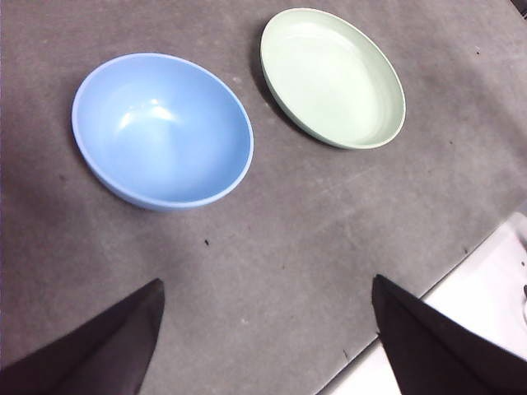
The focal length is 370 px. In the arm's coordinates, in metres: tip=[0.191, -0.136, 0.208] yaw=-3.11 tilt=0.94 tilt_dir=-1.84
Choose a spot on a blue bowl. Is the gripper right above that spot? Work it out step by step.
Blue bowl: at (162, 129)
Going straight down, the gripper lands at: (177, 359)
Error right in the picture ≈ -0.039 m
Error up in the picture ≈ 0.187 m
Picture right, in the arm's axes = (cos(yaw), sin(yaw)) = (cos(-3.11), sin(-3.11)) = (-1.000, -0.032)
Picture up, in the arm's axes = (-sin(yaw), cos(yaw)) = (0.032, -1.000)
Move = error right × picture right + error up × picture up = -0.039 × (-1.000, -0.032) + 0.187 × (0.032, -1.000) = (0.045, -0.186) m
New position = tip + move = (0.191, -0.136) + (0.045, -0.186) = (0.236, -0.322) m
Distance to move = √(0.045² + (-0.186)²) = 0.191 m
Lined up (within 0.02 m)? 0.191 ≥ 0.02, so no
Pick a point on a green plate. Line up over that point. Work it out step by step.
Green plate: at (333, 75)
Going straight down, the gripper lands at: (177, 359)
Error right in the picture ≈ 0.155 m
Error up in the picture ≈ 0.336 m
Picture right, in the arm's axes = (cos(yaw), sin(yaw)) = (cos(-3.11), sin(-3.11)) = (-1.000, -0.032)
Picture up, in the arm's axes = (-sin(yaw), cos(yaw)) = (0.032, -1.000)
Move = error right × picture right + error up × picture up = 0.155 × (-1.000, -0.032) + 0.336 × (0.032, -1.000) = (-0.144, -0.341) m
New position = tip + move = (0.191, -0.136) + (-0.144, -0.341) = (0.047, -0.477) m
Distance to move = √((-0.144)² + (-0.341)²) = 0.370 m
Lined up to begin with (within 0.02 m)? 0.370 ≥ 0.02, so no
